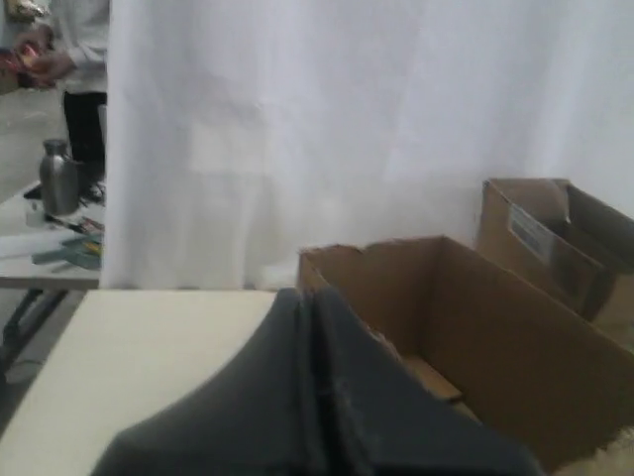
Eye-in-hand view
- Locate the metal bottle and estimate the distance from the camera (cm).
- (57, 177), 105 centimeters
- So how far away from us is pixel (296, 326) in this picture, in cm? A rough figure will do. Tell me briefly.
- Measured from the camera, pixel (296, 326) is 9 centimeters away.
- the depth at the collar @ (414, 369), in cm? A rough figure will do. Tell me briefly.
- The camera can't see the collar from here.
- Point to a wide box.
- (476, 326)
